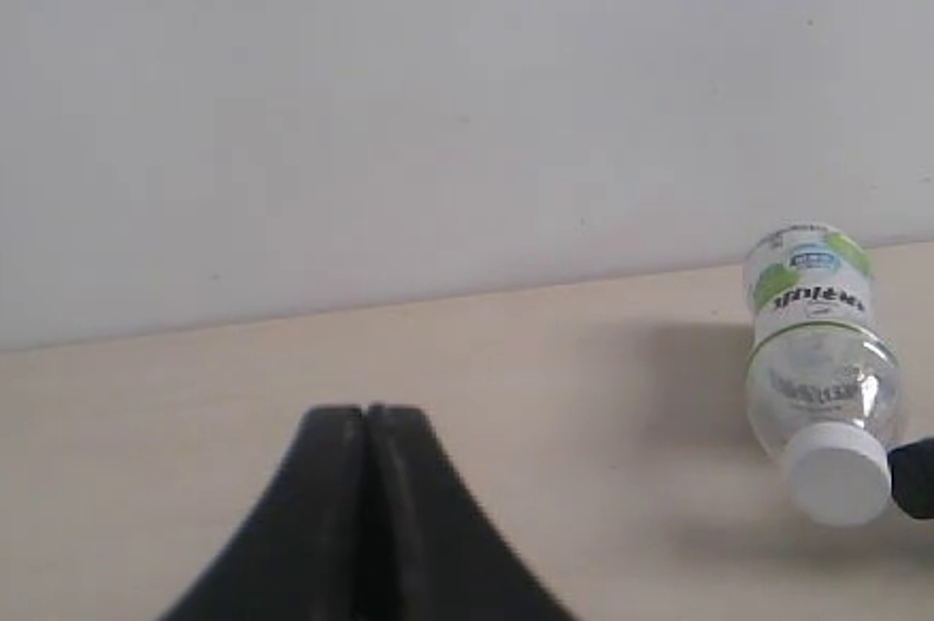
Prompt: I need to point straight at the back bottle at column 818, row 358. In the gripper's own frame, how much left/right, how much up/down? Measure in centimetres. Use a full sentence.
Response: It's 19.6 cm right and 15.3 cm down in the gripper's frame.

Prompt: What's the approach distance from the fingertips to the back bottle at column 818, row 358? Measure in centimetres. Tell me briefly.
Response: The back bottle at column 818, row 358: 30.7 cm.

